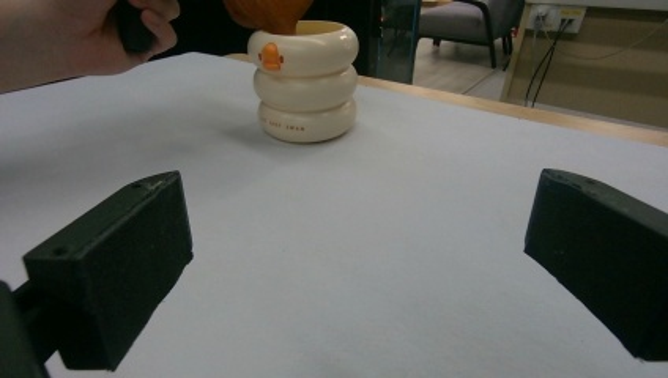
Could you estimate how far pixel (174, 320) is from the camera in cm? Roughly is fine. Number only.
18
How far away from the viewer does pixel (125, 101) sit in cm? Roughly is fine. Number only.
46
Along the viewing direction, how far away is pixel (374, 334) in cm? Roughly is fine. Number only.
17
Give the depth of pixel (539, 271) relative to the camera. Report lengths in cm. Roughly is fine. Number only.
20
